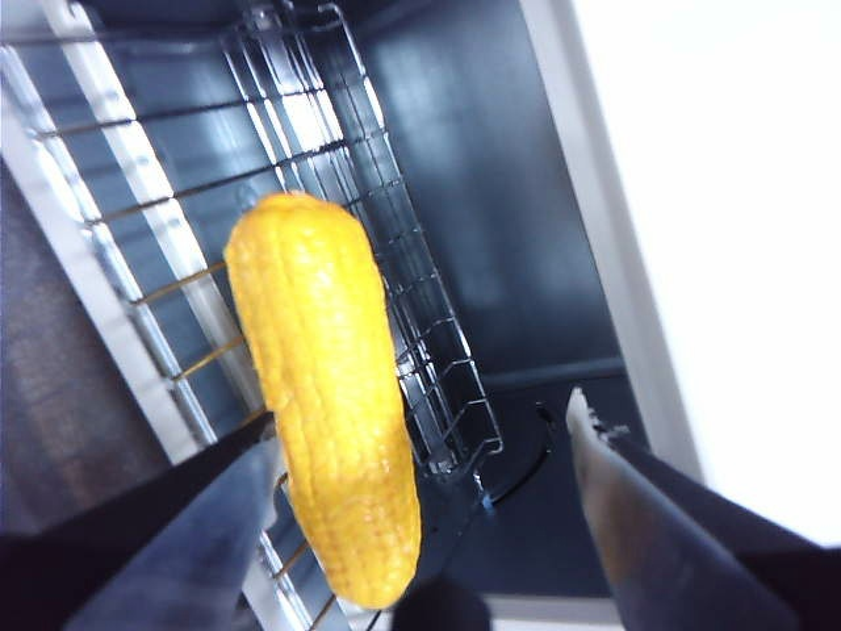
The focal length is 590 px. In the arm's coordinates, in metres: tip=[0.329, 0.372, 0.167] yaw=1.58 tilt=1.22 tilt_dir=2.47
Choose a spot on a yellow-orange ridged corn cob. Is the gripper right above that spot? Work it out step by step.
Yellow-orange ridged corn cob: pixel (330, 396)
Where the gripper would land: (42, 481)
Gap right in the picture ≈ 0.012 m
Gap up in the picture ≈ 0.017 m
Picture right, in the arm's axes = (cos(yaw), sin(yaw)) = (cos(1.58), sin(1.58)) = (-0.009, 1.000)
Picture up, in the arm's axes = (-sin(yaw), cos(yaw)) = (-1.000, -0.009)
Move = gap right × picture right + gap up × picture up = 0.012 × (-0.009, 1.000) + 0.017 × (-1.000, -0.009) = (-0.017, 0.012) m
Target = tip + move = (0.329, 0.372) + (-0.017, 0.012) = (0.312, 0.384) m
Distance to move = √((-0.017)² + 0.012²) = 0.021 m
Lined up (within 0.02 m)? 0.021 ≥ 0.02, so no
